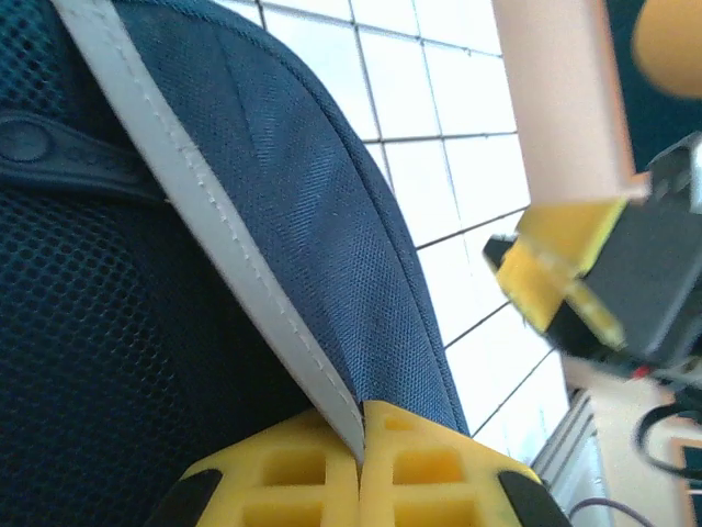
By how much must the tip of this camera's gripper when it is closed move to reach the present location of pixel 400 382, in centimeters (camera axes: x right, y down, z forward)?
(1.0, -0.8, 0.5)

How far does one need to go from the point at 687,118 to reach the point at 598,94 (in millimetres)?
106

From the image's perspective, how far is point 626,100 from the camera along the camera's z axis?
1.844ft

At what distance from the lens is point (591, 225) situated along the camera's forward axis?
0.549ft

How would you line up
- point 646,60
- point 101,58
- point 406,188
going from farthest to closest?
point 646,60 > point 406,188 > point 101,58

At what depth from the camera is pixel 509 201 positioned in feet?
1.800

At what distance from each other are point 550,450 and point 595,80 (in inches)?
19.46

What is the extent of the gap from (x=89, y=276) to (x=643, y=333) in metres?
0.176

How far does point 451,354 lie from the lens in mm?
419

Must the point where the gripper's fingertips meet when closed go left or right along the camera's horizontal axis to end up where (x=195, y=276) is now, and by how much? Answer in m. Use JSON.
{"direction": "left", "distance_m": 0.034}

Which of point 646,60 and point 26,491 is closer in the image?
point 26,491

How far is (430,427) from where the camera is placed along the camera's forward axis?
77 mm

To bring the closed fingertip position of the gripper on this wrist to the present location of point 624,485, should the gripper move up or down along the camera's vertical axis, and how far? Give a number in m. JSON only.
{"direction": "down", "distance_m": 0.315}

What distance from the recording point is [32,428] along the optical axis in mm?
72

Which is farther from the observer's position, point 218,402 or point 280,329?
point 218,402

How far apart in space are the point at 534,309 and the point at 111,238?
0.781ft

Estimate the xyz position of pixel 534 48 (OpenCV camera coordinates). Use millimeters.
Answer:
(265, -309, 612)

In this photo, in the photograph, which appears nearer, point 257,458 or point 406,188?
point 257,458

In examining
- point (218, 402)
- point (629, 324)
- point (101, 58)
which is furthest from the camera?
point (629, 324)

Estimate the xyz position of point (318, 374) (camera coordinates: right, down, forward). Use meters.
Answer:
(-0.005, 0.018, 0.070)

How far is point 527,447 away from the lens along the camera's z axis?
52.1 centimetres

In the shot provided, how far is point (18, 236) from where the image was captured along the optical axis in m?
0.076

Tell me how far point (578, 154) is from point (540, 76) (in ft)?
0.408

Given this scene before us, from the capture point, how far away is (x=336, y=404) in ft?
0.231

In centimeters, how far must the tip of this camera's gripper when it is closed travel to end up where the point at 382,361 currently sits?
1.5

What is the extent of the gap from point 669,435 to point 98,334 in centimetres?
78.4

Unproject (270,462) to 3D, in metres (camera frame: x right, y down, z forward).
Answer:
(-0.013, 0.032, 0.070)
